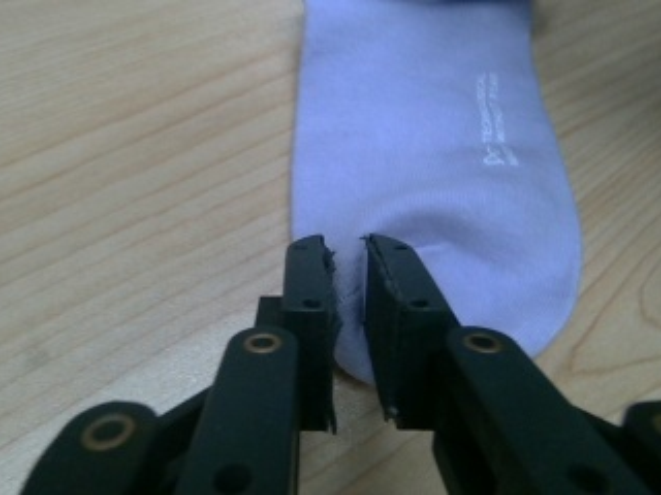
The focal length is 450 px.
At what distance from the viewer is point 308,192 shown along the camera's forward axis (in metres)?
0.117

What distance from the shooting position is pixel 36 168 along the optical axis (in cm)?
12.8

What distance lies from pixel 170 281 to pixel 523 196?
93 mm

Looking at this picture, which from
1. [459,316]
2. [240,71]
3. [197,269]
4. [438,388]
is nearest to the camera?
[438,388]

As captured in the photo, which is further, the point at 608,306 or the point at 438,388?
the point at 608,306

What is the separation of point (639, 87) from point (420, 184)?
10.7 cm

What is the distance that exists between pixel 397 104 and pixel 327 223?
4.8 centimetres

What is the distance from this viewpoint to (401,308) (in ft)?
0.247

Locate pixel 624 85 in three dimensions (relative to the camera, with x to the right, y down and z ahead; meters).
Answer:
(0.103, -0.057, 0.163)

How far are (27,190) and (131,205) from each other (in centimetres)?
3.1

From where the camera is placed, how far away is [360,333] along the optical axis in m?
0.097

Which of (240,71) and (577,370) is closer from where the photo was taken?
(577,370)

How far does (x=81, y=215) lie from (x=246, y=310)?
0.182ft

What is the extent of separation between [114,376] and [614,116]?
0.571 feet

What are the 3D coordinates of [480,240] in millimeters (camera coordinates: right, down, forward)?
(34, -2, 106)

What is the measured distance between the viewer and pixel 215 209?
12.8cm

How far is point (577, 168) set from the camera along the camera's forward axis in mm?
146

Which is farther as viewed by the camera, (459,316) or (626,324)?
(626,324)

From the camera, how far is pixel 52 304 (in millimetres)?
112

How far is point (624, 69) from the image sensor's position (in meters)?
0.167

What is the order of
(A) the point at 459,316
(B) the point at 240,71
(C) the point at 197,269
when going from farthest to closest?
(B) the point at 240,71
(C) the point at 197,269
(A) the point at 459,316

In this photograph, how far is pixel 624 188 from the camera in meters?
0.145

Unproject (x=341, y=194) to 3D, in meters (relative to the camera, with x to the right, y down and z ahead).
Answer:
(0.003, -0.014, 0.116)
